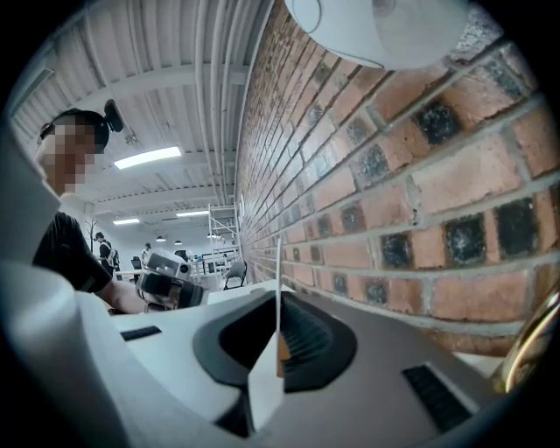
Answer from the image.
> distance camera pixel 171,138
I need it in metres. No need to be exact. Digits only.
1.70
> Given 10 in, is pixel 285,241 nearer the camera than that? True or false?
False
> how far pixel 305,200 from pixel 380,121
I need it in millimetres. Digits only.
228
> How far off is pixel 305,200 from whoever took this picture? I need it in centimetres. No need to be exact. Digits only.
33
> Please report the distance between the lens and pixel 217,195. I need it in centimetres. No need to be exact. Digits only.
347
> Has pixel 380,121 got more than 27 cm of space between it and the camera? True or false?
False
